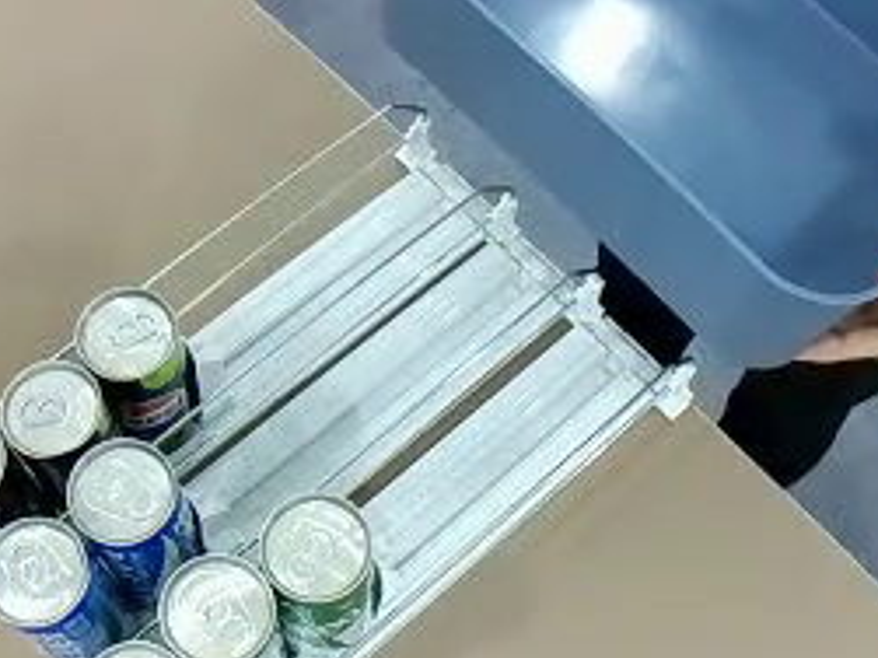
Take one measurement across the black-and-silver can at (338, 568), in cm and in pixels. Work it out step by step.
Actual size ≈ 4.8 cm
Edge pixels: (270, 583), (376, 560)
Size in the image = √((376 - 270)² + (583 - 560)²) = 108 px
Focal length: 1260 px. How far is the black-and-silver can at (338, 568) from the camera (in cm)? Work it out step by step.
Depth = focal length × actual size / size in the image = 1260 × 4.8 / 108 = 56.0 cm
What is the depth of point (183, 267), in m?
0.77
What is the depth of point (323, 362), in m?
0.74
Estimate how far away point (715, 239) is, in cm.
47.8
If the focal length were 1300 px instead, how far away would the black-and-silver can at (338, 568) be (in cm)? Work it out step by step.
Depth = focal length × actual size / size in the image = 1300 × 4.8 / 108 = 57.8 cm
